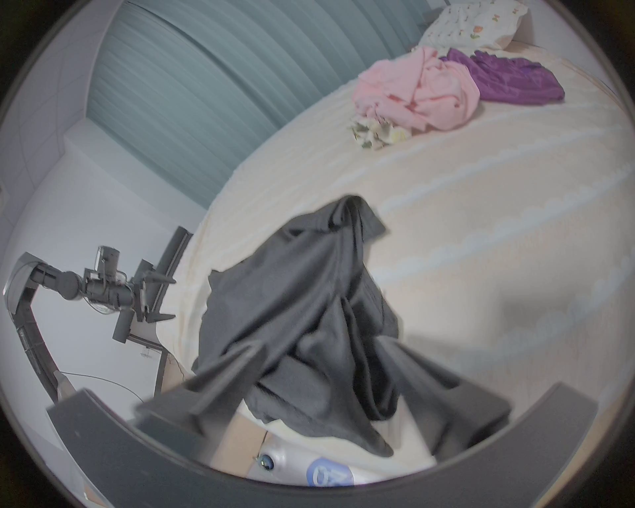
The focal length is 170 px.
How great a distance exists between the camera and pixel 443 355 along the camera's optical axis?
0.281 ft

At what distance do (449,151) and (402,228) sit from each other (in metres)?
0.121

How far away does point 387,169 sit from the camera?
0.653 feet

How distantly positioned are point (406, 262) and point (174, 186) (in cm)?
293.2

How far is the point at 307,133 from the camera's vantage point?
1.728 feet

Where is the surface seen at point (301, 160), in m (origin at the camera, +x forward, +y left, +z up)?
(0.403, 0.040, 0.240)

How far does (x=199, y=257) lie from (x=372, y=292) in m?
0.668

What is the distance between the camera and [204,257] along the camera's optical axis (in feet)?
1.746

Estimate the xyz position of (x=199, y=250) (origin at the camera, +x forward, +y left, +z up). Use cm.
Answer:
(64.3, 49.9, 1.7)

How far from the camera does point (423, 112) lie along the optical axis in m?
0.163

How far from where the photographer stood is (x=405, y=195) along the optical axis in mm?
165

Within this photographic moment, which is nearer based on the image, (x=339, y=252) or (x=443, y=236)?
(x=443, y=236)

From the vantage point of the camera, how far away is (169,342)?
427 millimetres

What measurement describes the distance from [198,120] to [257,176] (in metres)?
1.523

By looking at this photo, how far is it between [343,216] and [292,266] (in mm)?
76

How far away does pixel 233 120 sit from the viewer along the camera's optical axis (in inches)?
49.73

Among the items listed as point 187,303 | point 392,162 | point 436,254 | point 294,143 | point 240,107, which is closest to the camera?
point 436,254

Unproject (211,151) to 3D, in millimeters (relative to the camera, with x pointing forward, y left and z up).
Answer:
(1535, 1162, 1139)

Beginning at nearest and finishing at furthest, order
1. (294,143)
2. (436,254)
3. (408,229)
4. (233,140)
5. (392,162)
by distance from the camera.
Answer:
(436,254), (408,229), (392,162), (294,143), (233,140)

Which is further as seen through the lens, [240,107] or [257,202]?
[240,107]

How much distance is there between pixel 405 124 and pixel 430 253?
19.1cm

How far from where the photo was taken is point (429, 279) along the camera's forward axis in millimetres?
116

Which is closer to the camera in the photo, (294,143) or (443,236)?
(443,236)
